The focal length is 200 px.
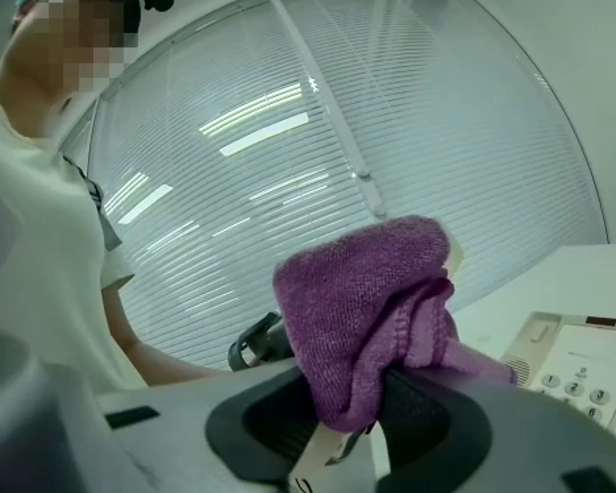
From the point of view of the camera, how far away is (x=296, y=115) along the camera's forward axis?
53.8 cm

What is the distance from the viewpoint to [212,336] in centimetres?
54.3

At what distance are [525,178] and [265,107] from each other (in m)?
0.897

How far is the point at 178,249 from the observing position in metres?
0.576

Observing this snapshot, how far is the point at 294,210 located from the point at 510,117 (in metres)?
0.855

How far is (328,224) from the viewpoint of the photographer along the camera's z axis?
0.509m

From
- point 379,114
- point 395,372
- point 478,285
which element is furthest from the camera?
point 379,114

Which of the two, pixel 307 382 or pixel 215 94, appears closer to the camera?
pixel 307 382

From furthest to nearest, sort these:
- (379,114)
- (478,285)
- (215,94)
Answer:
(215,94) > (379,114) > (478,285)

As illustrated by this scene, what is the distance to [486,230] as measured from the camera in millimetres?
436

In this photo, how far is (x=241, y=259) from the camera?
1.771ft

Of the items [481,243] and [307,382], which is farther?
[481,243]

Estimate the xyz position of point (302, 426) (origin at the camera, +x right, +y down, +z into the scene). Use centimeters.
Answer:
(-0.7, 8.4, 7.5)

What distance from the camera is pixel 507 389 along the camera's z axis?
0.120 feet

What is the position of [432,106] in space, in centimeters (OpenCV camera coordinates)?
(37.4, -45.8, 48.1)

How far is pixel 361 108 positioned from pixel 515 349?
26.31 inches

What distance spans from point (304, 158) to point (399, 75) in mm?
449

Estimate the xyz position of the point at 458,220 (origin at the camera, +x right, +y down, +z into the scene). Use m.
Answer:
(0.414, -0.076, 0.453)

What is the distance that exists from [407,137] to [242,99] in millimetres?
532

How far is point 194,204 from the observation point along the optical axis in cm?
57.4

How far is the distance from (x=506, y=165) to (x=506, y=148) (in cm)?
7.1

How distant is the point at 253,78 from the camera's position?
573 mm

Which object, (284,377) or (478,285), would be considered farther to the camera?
(478,285)
